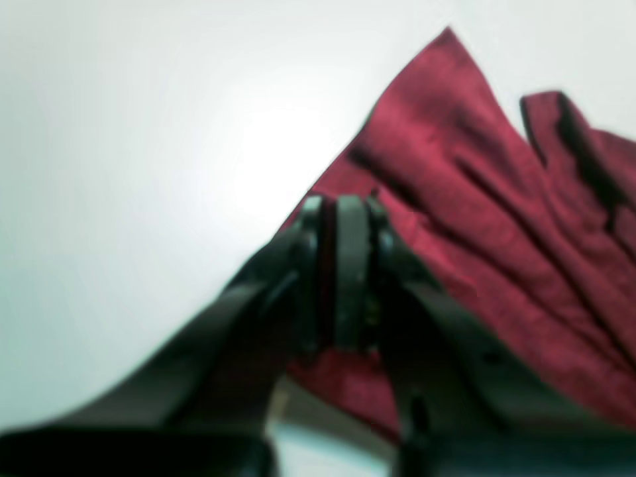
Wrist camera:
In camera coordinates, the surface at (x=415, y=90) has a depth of 0.214 m.
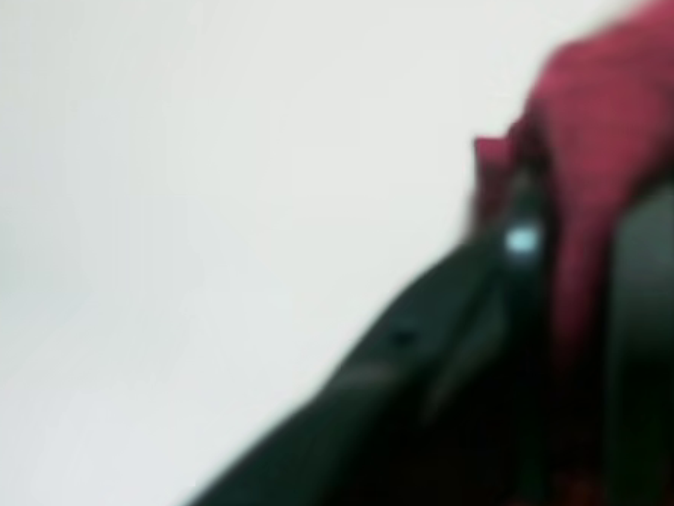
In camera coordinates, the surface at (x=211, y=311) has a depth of 0.254 m.
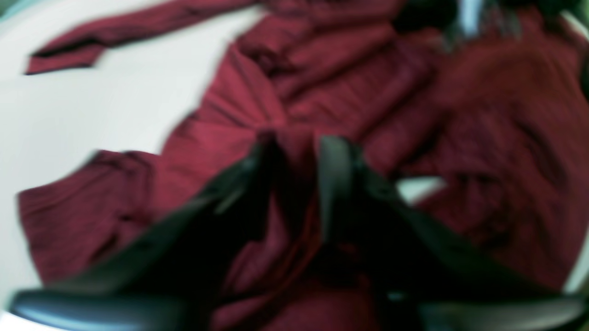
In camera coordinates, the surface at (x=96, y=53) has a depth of 0.289 m.
